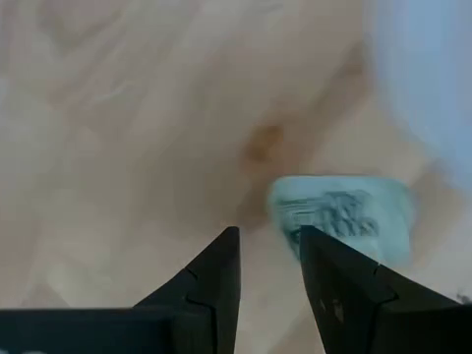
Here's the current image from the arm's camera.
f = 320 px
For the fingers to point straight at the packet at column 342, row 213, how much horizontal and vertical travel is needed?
2.5 centimetres right and 0.9 centimetres up should do it.

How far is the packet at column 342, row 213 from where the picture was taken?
The packet at column 342, row 213 sits about 10.6 centimetres away.

